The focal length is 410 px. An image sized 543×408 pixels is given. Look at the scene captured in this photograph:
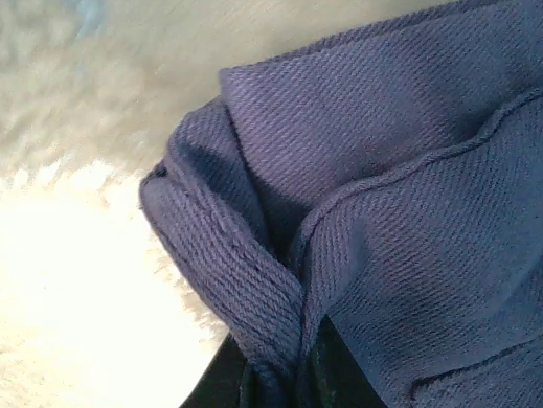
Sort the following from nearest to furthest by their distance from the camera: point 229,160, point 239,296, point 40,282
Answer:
point 239,296 < point 229,160 < point 40,282

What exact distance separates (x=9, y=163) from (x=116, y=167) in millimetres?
32

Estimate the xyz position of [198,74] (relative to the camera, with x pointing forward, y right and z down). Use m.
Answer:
(0.122, -0.022, -0.039)

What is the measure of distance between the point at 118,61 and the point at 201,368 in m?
0.097

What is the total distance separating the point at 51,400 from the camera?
0.420ft

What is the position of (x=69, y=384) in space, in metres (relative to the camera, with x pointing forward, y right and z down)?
(0.128, -0.063, 0.056)

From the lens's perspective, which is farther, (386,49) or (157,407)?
(157,407)

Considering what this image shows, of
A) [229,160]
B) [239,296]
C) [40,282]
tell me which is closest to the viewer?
[239,296]

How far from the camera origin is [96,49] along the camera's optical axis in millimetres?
120

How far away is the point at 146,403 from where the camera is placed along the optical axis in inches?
5.09

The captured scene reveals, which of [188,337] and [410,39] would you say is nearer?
[410,39]

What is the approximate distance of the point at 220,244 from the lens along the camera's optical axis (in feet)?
0.265

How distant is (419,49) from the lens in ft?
0.349

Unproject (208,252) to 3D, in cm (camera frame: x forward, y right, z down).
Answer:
(8.1, -1.2, 1.0)

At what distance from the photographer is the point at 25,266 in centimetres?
12.5

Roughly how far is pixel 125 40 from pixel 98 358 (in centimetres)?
9.7

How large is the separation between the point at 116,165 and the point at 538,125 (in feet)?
0.383

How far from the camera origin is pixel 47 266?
0.125 metres

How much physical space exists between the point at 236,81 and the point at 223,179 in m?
0.026

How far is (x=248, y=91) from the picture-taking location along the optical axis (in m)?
0.102

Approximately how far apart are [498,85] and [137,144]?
102mm

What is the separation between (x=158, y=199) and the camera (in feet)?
0.293
